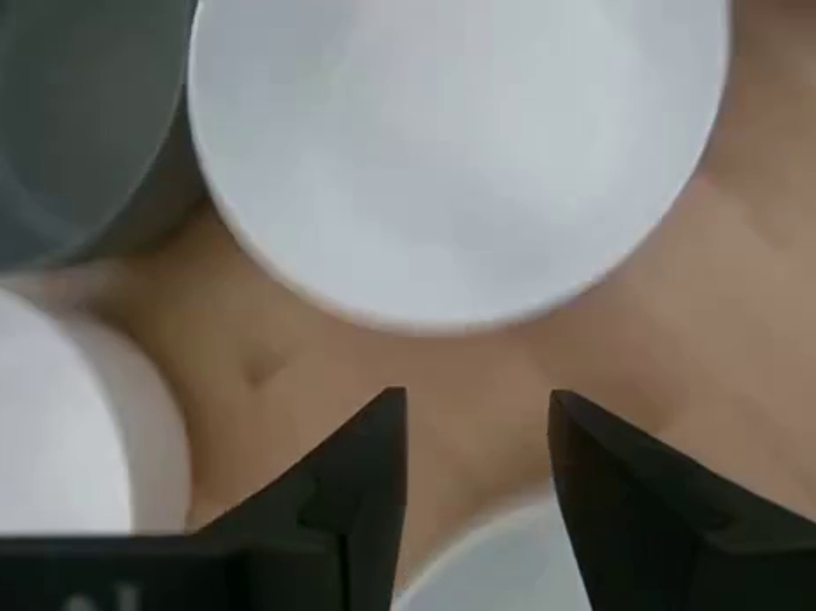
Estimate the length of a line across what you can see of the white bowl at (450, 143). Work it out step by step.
True span: about 14.2 cm
Opposite edges: (202, 165), (695, 165)
Apparent span = 695 - 202 = 493 px
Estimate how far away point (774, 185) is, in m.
0.20
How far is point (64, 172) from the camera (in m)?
0.25
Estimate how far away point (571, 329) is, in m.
0.22
